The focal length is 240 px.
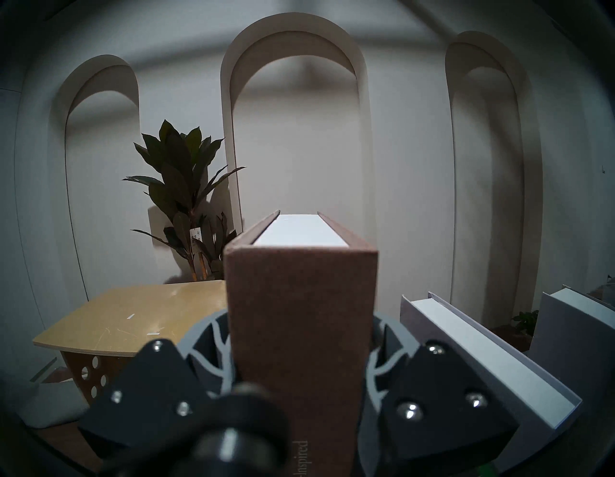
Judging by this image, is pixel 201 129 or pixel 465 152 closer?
pixel 201 129

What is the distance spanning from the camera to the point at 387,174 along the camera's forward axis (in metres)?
1.278

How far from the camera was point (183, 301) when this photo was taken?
96.5 centimetres

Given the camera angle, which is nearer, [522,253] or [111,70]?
[111,70]

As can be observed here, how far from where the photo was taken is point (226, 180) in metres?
1.243

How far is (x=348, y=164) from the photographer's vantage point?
144.1 centimetres

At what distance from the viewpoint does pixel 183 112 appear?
117.5 centimetres

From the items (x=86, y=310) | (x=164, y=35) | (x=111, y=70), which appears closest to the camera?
(x=86, y=310)

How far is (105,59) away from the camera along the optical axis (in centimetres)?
111.2

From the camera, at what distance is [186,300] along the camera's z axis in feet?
3.219

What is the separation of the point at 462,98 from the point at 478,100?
0.444 feet

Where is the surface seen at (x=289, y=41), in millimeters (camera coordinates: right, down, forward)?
(-85, -1213, 1303)

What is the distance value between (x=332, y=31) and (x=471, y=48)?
1.069m

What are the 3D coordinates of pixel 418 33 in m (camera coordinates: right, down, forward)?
(0.681, -1.204, 1.143)

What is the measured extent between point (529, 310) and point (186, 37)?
9.692ft

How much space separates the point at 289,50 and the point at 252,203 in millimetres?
984

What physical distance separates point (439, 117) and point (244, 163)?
3.893ft

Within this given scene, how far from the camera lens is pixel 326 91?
53.72 inches

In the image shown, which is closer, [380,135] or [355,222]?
[380,135]

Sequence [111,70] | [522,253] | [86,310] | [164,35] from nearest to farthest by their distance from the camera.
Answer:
[86,310], [164,35], [111,70], [522,253]

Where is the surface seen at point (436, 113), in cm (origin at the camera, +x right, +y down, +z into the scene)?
(76.2, -70.8, 122.6)

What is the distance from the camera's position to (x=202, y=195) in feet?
3.740

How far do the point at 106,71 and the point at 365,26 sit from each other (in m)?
1.722
